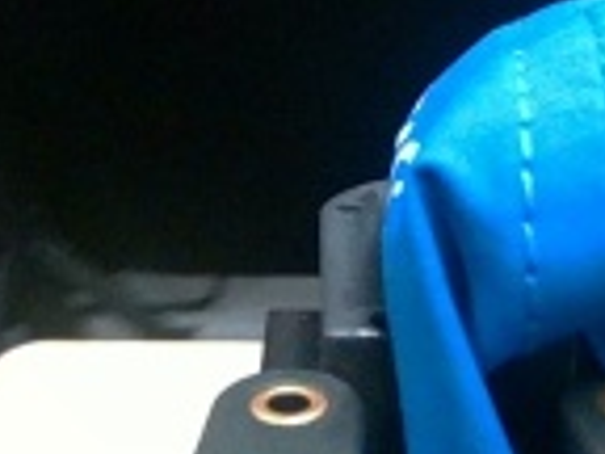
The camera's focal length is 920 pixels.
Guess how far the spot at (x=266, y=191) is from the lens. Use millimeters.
Around 1470 millimeters.

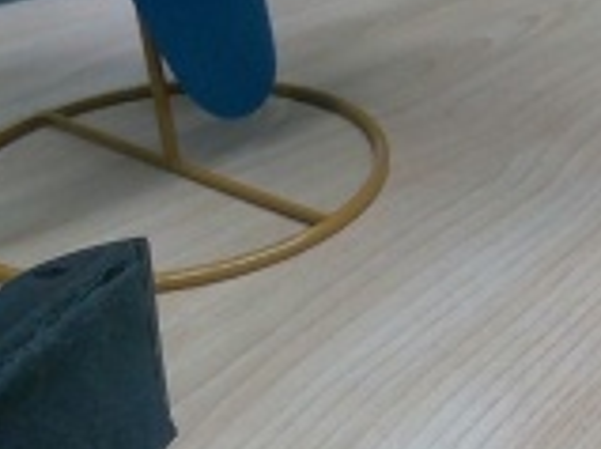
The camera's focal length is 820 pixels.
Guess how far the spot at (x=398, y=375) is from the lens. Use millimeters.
Around 213 millimeters.

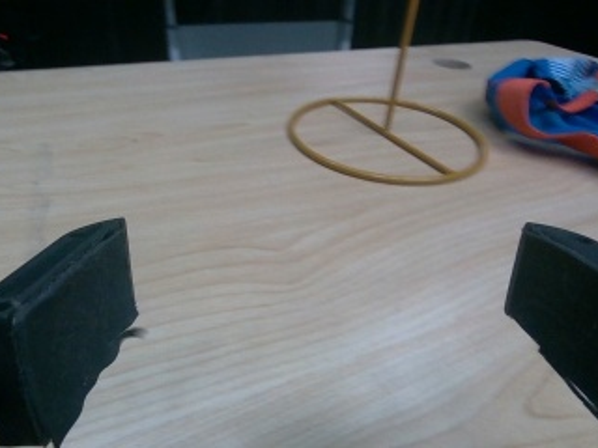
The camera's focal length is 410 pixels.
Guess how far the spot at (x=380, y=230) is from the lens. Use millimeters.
Around 236 millimeters.

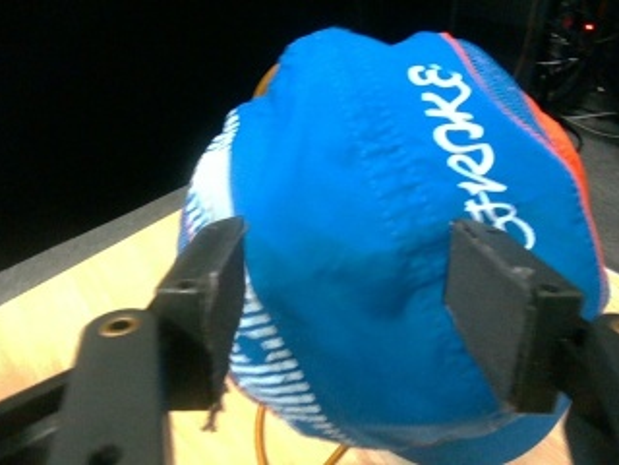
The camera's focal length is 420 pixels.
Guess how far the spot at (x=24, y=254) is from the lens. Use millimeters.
Around 1171 millimeters.

